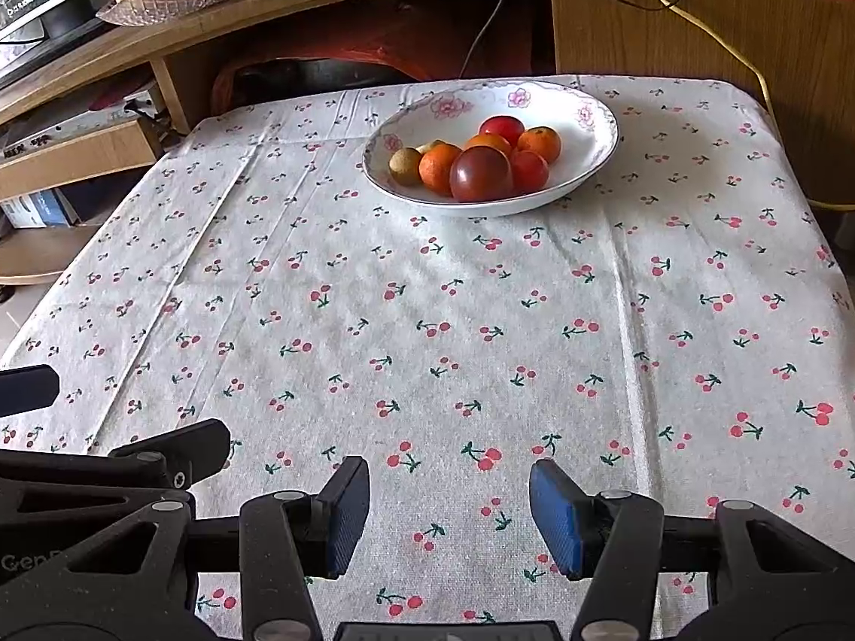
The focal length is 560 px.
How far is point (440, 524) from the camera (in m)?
0.228
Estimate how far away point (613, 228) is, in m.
0.336
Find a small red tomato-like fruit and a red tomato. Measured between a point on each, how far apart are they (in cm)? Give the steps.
Small red tomato-like fruit: pixel (479, 177), depth ≈ 32.9 cm
Red tomato: pixel (529, 170), depth ≈ 34.6 cm
Difference across the image ≈ 3.5 cm
Depth difference = 34.6 - 32.9 = 1.7 cm
Straight-line distance = √(difference across the image² + depth difference²) = √(3.5² + 1.7²) = 3.9 cm
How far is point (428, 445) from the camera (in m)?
0.257
